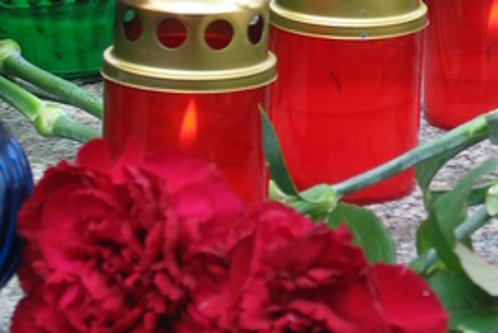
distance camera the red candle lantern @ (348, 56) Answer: 1.34 meters
